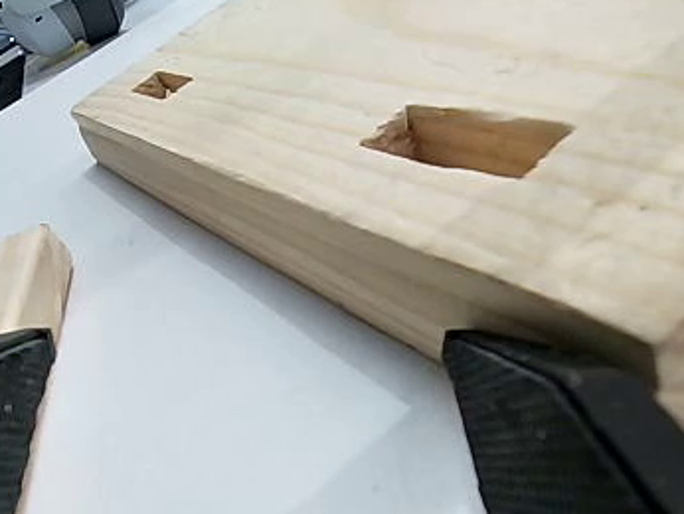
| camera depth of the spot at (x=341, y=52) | 0.156 m |
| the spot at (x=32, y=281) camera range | 0.135 m |
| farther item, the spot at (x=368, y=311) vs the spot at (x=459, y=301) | the spot at (x=368, y=311) |
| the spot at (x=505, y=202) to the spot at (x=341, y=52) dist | 0.083 m |
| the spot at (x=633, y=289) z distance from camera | 0.072 m |
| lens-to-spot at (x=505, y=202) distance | 0.090 m |
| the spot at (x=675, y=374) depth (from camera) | 0.074 m |
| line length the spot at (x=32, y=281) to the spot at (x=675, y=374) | 0.128 m |
